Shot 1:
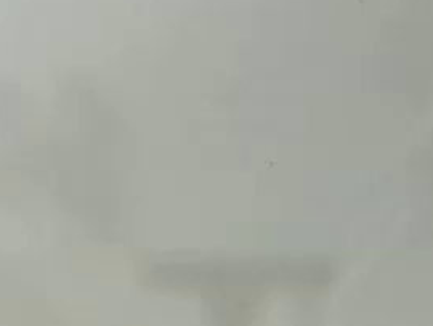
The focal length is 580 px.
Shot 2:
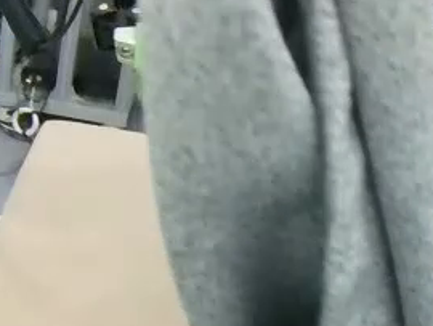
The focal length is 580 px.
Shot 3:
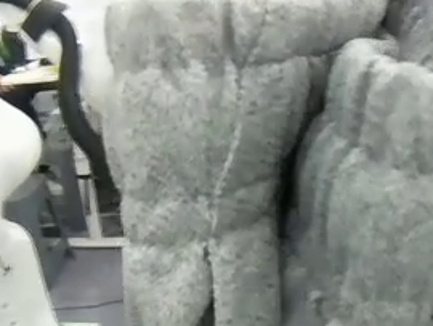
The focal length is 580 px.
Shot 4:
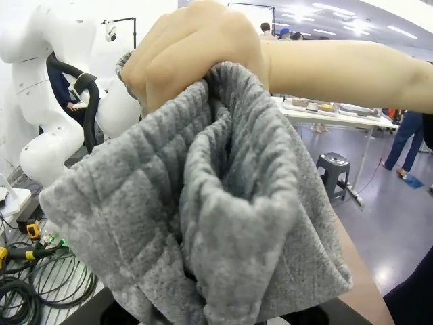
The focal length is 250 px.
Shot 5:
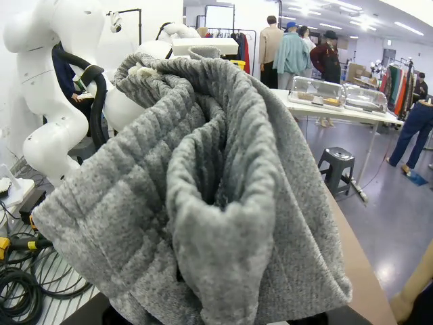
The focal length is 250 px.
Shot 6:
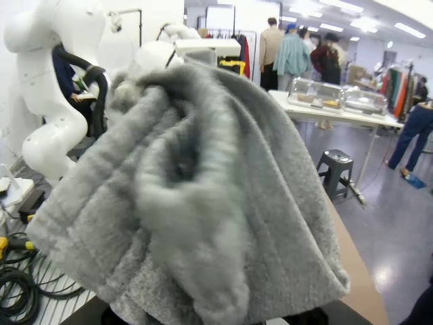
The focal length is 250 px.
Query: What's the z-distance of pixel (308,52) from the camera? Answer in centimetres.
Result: Maybe 342.1 centimeters.
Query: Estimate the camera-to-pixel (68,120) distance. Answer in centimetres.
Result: 61.9 centimeters.
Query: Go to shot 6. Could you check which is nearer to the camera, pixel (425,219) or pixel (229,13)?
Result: Pretty sure it's pixel (425,219).
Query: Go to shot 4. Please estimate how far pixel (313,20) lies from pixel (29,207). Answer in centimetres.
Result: It comes to 582.0 centimeters.
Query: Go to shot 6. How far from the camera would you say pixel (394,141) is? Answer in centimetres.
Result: 359.0 centimeters.
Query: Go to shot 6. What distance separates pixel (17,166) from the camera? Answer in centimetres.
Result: Somewhere near 225.7 centimeters.
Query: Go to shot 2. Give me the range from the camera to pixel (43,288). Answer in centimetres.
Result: About 58.6 centimeters.
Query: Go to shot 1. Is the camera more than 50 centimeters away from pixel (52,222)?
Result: no
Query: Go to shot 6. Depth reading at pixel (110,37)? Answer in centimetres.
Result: I'd say 203.3 centimeters.
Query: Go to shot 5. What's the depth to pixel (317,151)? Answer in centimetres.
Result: Maybe 296.1 centimeters.
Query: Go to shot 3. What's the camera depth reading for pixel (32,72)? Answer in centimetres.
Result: Depth: 235.5 centimeters.
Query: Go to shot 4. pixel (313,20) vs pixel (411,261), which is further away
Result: Pixel (313,20) is further.
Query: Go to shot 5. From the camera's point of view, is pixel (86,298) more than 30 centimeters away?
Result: yes
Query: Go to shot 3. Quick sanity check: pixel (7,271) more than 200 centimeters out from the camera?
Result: no
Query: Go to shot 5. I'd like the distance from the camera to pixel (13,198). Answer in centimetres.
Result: Somewhere near 73.3 centimeters.
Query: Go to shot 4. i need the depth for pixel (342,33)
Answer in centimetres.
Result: Roughly 451.6 centimeters.
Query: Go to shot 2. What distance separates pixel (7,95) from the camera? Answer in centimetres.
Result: Estimated at 250.5 centimeters.
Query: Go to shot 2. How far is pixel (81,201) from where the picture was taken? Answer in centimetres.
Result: Its depth is about 72.6 centimeters.
